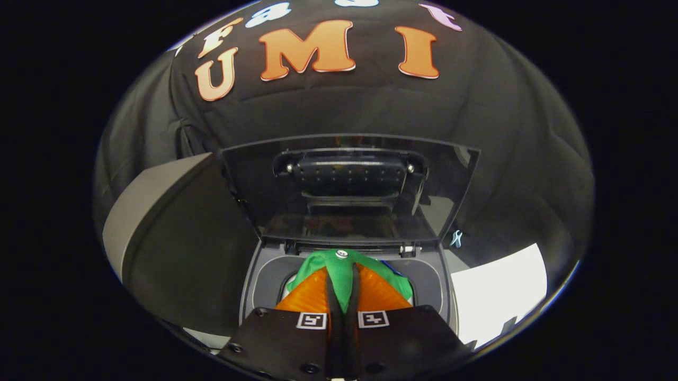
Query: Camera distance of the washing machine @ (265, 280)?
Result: 24.6 cm
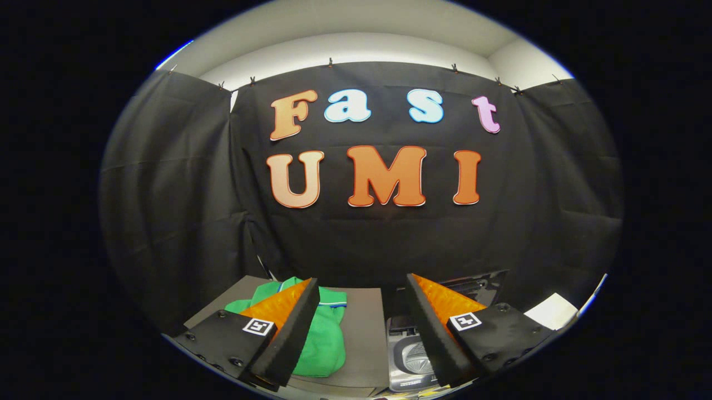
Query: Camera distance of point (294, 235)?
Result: 100.1 cm
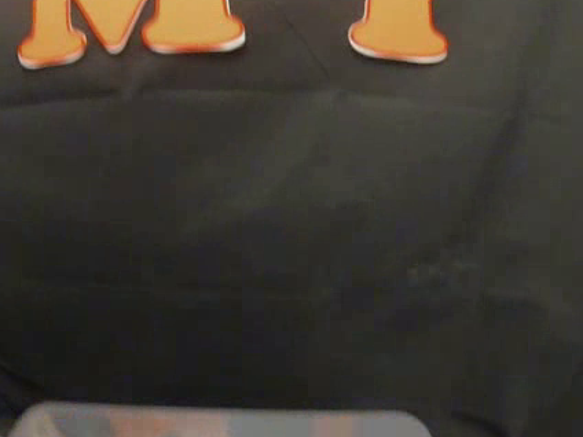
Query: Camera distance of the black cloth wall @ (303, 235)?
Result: 77.1 cm
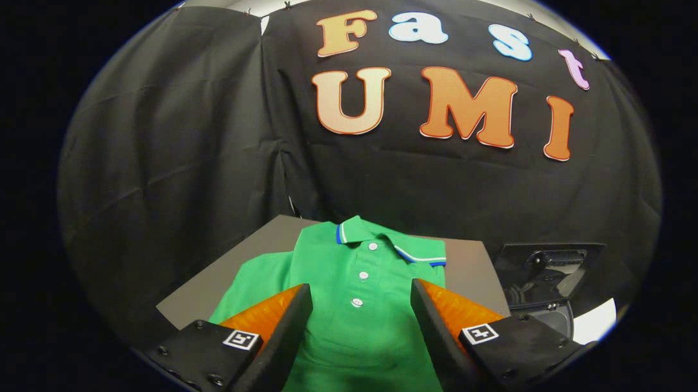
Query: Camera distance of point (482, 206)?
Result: 75.5 cm
